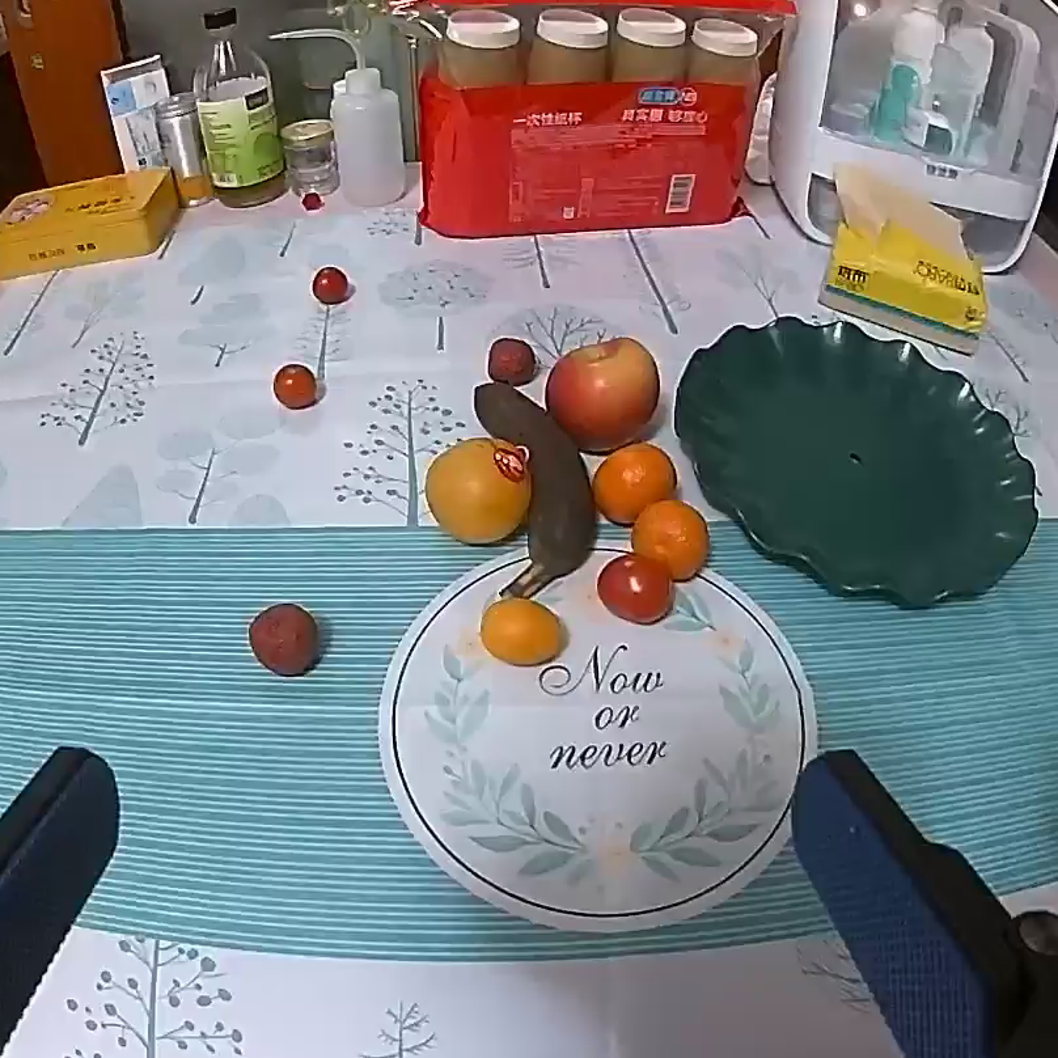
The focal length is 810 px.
Out of the red round fruit and the empty green scalloped plate, which is closer in?
the red round fruit
Out of the white storage case and the large orange, which is closer in?
the large orange
Out of the yellow tin and the red apple, which is closer in?
the red apple
Out of the dark overripe banana and the tissue pack, which is closer in?
the dark overripe banana
